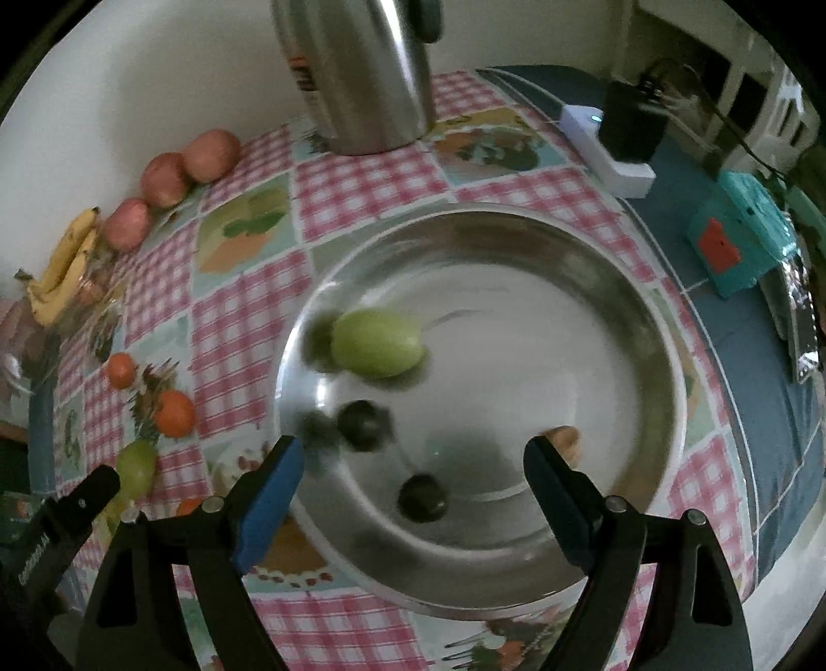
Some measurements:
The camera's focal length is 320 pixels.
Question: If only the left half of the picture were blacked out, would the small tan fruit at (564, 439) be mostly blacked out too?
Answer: No

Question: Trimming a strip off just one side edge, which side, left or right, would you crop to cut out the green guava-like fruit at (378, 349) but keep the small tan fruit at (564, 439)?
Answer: Left

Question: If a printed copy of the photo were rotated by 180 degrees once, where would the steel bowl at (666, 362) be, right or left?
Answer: Left

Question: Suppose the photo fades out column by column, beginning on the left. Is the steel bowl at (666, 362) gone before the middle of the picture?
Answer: No

